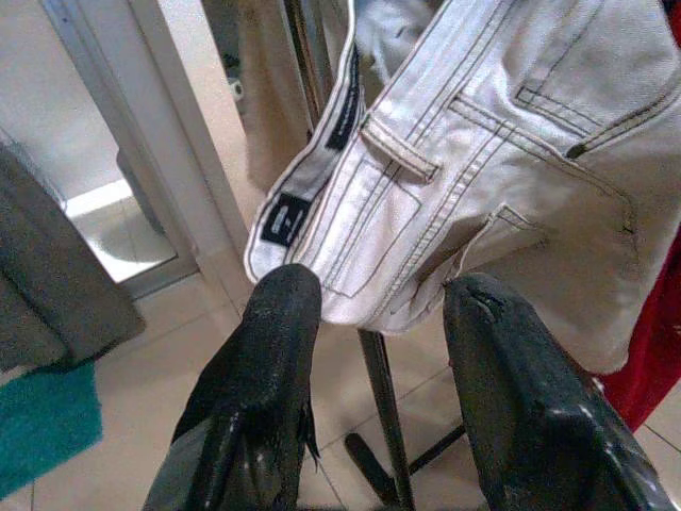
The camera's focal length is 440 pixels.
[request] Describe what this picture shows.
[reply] Two black gripper fingers are at the hem or waistband of a white denim garment hanging on a metal stand above a tiled floor.
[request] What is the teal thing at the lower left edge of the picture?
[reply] A piece of teal fabric, maybe a mat
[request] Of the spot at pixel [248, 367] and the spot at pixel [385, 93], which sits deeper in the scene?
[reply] the spot at pixel [385, 93]
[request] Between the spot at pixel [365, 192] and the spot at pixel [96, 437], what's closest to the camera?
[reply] the spot at pixel [365, 192]
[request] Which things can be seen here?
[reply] A white denim garment, black gripper fingers, a metal stand, red cloth, grey fabric, something teal on the floor, a metal-framed panel and floor tiles.
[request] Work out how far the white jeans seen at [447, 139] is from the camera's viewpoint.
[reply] 20.5 cm
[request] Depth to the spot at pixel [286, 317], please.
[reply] 7.4 cm
